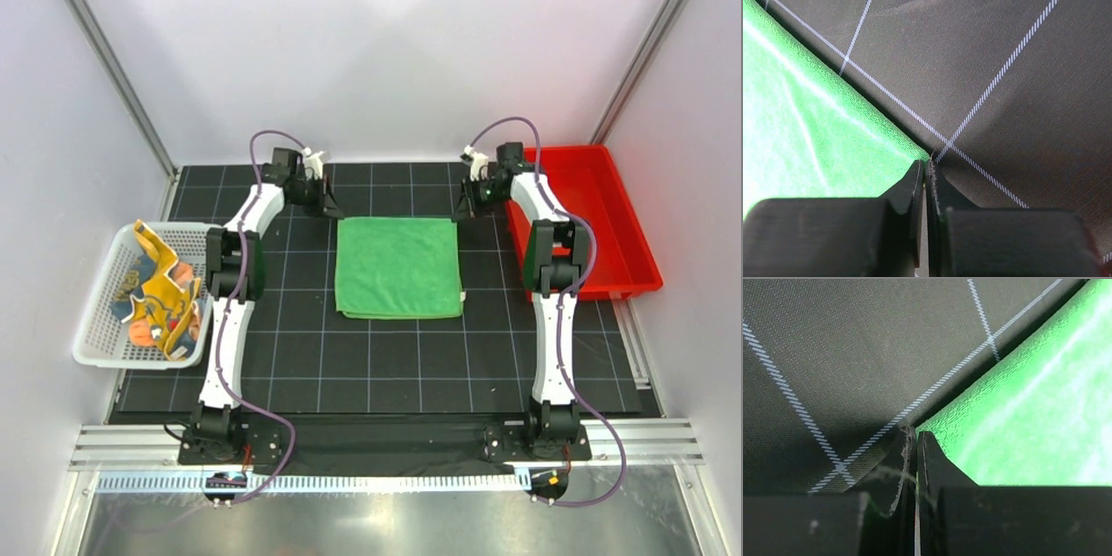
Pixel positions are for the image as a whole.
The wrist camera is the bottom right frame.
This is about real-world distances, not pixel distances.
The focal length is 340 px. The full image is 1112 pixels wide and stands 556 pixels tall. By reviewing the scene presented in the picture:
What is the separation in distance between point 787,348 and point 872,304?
3.9 cm

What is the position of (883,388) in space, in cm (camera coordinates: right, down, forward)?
(-1.9, -1.3, 14.6)

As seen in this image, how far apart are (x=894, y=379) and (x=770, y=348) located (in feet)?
0.175

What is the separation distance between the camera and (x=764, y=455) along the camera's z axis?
0.120m

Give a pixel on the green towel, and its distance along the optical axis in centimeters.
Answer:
(1077, 399), 23.6 centimeters

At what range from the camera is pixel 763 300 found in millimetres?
110

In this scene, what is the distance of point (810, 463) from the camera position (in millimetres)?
131

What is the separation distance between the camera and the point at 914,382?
6.12 inches

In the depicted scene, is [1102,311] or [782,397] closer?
[782,397]

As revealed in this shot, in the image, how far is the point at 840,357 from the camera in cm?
13.0

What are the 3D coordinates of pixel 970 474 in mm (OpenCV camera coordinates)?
(22, 29, 177)

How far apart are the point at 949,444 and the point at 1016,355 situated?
0.068 metres

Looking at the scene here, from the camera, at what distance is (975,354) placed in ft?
0.582

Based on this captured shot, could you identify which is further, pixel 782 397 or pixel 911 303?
pixel 911 303

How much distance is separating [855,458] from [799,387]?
0.039 metres

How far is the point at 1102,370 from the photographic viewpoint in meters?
0.253

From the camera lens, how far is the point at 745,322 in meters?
0.108

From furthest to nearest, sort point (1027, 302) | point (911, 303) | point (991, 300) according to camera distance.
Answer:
point (1027, 302)
point (991, 300)
point (911, 303)
